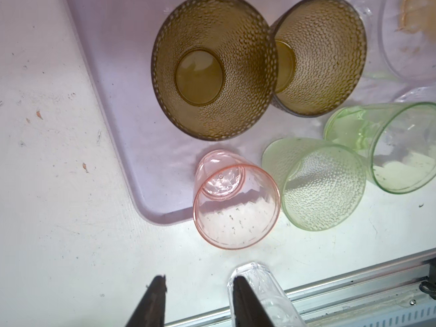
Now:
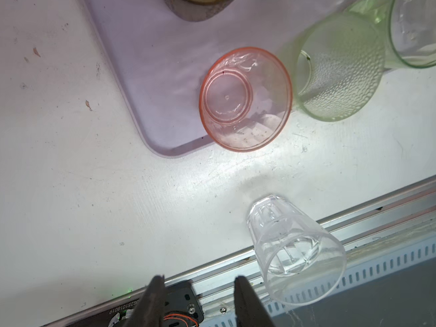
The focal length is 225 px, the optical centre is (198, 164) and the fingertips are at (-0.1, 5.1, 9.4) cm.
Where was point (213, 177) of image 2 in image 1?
[199, 242]
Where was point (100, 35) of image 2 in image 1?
[104, 108]
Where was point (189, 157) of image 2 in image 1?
[178, 223]
